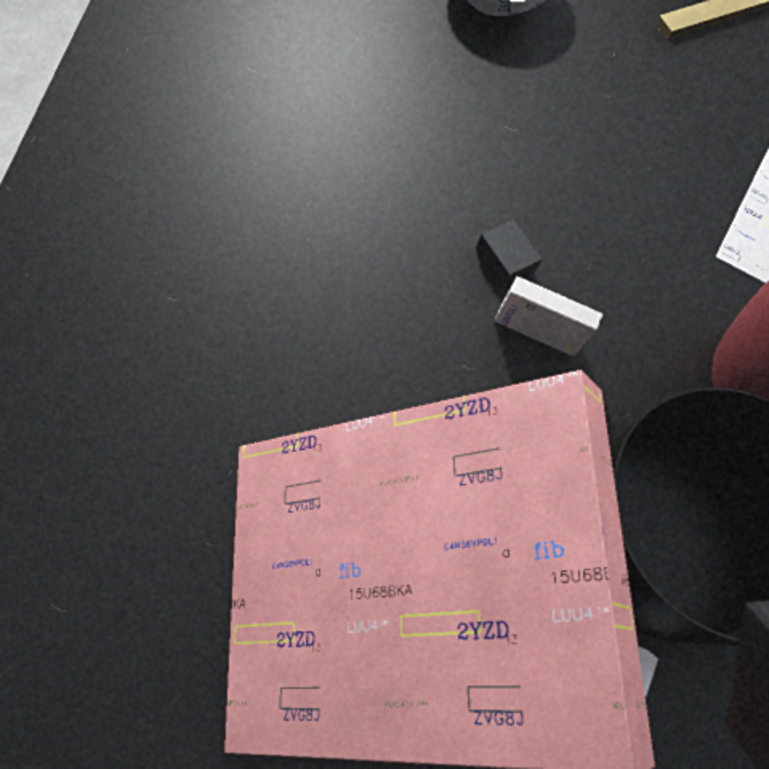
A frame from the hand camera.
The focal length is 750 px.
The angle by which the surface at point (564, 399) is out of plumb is 52°.
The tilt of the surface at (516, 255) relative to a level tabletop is 0°.
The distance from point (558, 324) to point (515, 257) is 2.5 in.
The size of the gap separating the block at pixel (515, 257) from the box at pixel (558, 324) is 0.6 in.
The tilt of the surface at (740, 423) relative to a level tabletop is 87°.
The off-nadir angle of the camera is 23°.
